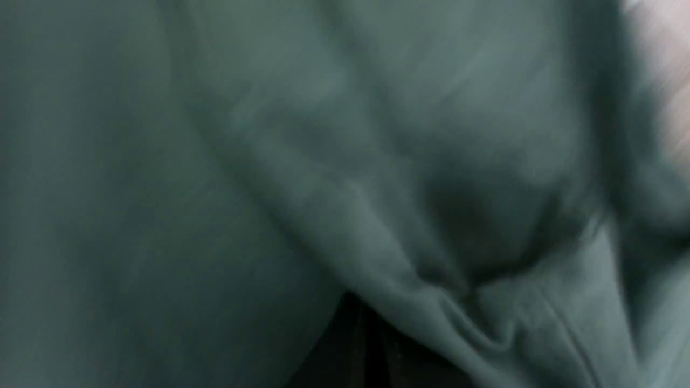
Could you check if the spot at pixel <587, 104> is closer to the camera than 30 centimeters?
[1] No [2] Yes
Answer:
[2] Yes
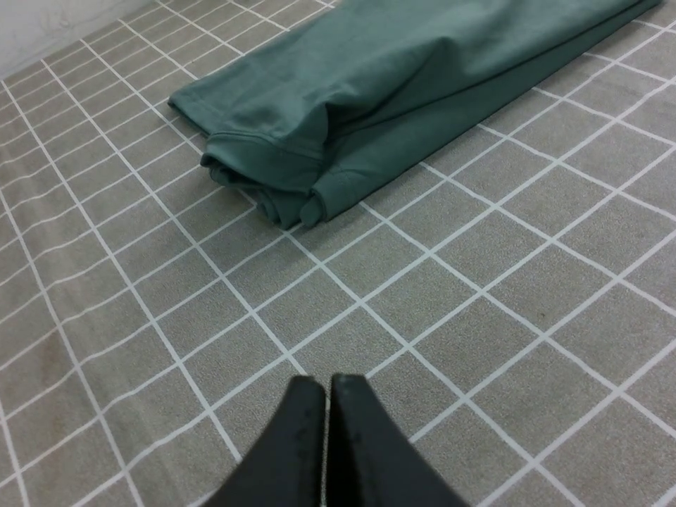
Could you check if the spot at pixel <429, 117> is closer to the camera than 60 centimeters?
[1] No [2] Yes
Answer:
[2] Yes
